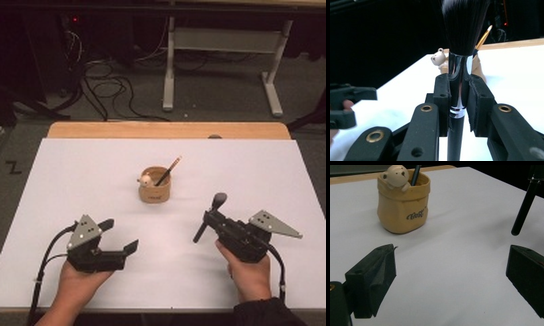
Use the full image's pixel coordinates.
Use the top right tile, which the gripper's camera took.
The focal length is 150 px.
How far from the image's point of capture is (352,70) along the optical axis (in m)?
0.989

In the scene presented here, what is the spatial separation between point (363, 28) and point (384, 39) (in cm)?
15.0

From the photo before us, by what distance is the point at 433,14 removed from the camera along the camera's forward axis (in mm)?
1328

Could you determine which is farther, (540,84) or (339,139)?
(339,139)

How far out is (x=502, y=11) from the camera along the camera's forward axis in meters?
1.808

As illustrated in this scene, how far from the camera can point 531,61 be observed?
30.3 centimetres

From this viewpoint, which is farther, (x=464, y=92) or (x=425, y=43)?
(x=425, y=43)

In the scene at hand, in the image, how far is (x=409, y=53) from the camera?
121.9cm

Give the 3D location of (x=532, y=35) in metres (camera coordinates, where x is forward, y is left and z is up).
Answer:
(1.451, -0.999, 0.471)

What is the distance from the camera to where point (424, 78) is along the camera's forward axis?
18.09 inches

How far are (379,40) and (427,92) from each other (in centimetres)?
86.3

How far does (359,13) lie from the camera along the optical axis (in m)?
0.977

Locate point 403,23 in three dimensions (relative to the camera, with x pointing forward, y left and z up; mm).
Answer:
(1173, 268, 457)

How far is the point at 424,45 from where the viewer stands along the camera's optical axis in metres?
1.296

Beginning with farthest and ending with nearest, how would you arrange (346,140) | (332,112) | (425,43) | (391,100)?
(425,43), (391,100), (346,140), (332,112)

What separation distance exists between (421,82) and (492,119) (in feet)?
1.247

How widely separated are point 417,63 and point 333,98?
0.395m
